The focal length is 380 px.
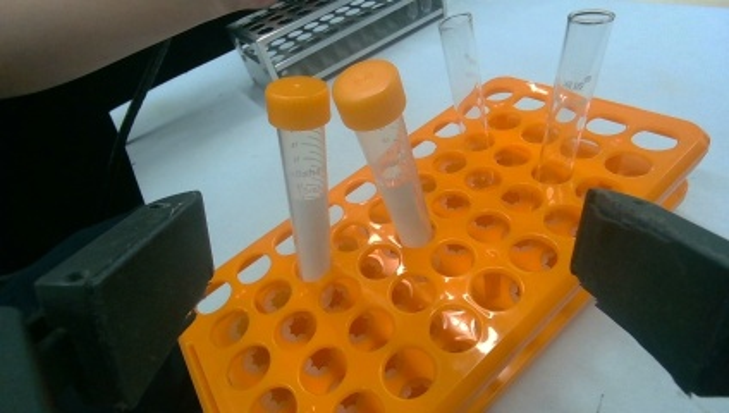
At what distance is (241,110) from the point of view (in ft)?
1.411

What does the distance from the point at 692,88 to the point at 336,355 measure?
1.001 feet

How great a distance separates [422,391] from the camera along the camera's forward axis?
0.133 metres

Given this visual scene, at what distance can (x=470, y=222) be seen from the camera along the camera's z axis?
16.9 cm

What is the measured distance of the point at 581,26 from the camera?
132 mm

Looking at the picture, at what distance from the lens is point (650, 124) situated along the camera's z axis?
7.10 inches

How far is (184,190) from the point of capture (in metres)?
0.345

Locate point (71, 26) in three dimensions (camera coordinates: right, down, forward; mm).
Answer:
(-256, -157, 325)

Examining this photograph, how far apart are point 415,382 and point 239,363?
71mm

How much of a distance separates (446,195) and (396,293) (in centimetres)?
5.7

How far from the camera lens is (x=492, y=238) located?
165mm

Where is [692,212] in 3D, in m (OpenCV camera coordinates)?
(0.174, 0.003, 0.197)

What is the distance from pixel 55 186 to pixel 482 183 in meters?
1.376

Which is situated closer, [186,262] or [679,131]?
[186,262]

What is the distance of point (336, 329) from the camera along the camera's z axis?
0.148 meters

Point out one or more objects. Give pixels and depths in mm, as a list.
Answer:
- orange rack (482, 293): 150 mm

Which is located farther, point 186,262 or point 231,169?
point 231,169

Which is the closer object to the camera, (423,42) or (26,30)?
(26,30)
